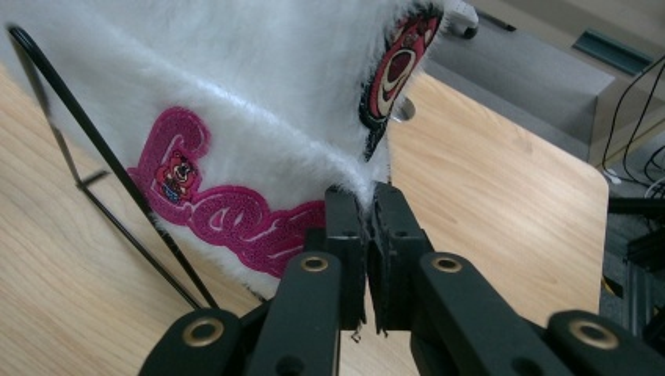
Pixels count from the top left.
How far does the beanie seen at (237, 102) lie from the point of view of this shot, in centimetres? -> Roughly 9.5 cm
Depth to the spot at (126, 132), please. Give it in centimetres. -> Roughly 13.2 cm
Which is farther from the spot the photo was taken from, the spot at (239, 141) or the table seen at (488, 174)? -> The table seen at (488, 174)
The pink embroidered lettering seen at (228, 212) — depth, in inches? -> Roughly 4.5 in
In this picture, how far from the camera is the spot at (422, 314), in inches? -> Roughly 2.8 in
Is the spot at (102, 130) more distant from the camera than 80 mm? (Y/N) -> Y
